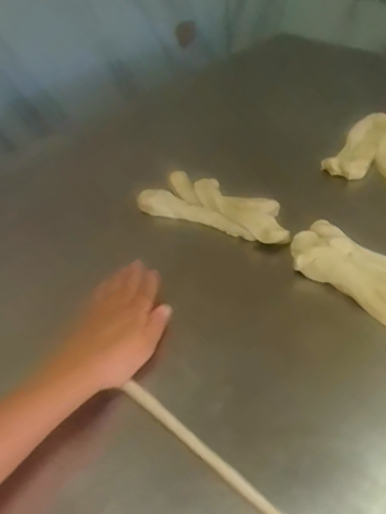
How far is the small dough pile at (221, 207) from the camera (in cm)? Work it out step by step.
Edge pixels: (139, 194), (290, 233)
Real size: about 20.6 cm
Size in the image = sqrt((290 - 139)^2 + (233 - 194)^2) = 156 px
Focal length: about 520 px
Distance from the camera = focal length * real size / size in the image = 520 * 20.6 / 156 = 68.7 cm
